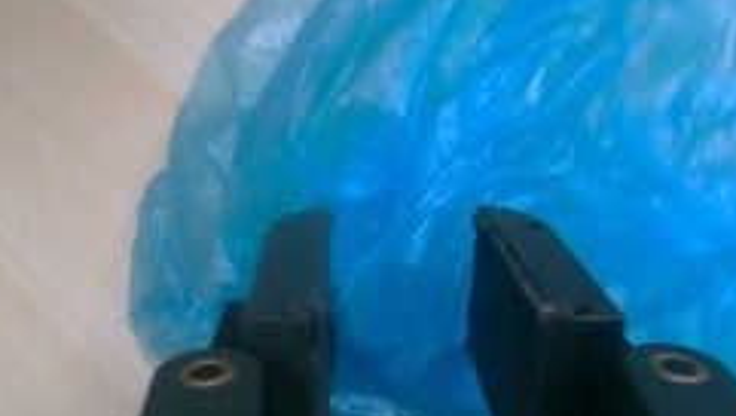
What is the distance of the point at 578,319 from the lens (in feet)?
0.230

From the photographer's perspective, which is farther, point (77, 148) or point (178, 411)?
point (77, 148)

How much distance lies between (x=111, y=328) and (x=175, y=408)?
0.077 meters

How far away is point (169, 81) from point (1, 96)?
0.040m

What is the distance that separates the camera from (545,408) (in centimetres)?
7.2

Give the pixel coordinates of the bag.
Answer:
(673, 108)

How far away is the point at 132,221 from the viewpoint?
0.144m

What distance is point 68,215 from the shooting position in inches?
5.63

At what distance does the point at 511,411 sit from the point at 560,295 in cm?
1.5

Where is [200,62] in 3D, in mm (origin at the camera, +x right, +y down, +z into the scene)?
(-42, -36, 163)

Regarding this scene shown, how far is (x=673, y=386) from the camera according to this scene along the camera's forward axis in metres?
0.065

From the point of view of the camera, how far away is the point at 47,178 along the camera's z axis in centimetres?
14.7

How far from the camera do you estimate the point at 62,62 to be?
0.162m

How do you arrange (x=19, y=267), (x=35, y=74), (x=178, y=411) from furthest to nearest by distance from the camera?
1. (x=35, y=74)
2. (x=19, y=267)
3. (x=178, y=411)

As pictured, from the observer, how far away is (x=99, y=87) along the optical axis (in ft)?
0.523

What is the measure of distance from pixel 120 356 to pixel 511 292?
0.276ft

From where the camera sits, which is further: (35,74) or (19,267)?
(35,74)

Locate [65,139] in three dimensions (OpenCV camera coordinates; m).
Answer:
(-0.071, -0.016, 0.152)
